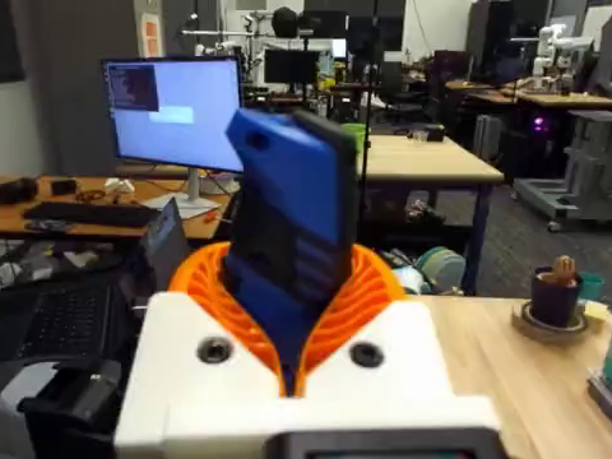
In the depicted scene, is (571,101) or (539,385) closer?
(539,385)

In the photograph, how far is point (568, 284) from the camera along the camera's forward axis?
2.575 feet

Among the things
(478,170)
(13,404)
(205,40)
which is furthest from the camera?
(205,40)

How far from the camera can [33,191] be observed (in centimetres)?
171.8

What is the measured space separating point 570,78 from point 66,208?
15.629 feet

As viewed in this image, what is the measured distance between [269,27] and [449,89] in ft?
7.839

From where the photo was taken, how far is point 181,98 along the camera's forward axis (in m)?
1.457

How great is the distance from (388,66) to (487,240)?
446.4 centimetres

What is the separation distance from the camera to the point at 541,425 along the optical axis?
634 millimetres

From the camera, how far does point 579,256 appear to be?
3170 millimetres

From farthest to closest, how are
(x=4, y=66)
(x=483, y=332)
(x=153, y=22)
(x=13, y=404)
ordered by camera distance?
(x=153, y=22) → (x=4, y=66) → (x=483, y=332) → (x=13, y=404)

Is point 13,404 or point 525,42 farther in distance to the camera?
point 525,42

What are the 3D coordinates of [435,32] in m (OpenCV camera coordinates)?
(1.897, -2.911, 6.969)

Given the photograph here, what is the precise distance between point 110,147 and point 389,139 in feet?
5.968

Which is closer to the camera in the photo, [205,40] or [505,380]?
[505,380]

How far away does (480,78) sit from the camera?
20.570 feet

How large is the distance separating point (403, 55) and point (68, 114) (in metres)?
5.525

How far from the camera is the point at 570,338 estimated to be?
79.8 cm

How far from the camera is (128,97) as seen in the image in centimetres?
156.9

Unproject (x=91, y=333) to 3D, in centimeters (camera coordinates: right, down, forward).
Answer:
(-35.7, 17.3, 75.4)

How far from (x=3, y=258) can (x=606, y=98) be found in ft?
15.101

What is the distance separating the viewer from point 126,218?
1.513m

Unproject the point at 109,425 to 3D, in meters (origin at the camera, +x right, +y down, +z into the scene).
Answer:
(-0.155, 0.154, 0.359)
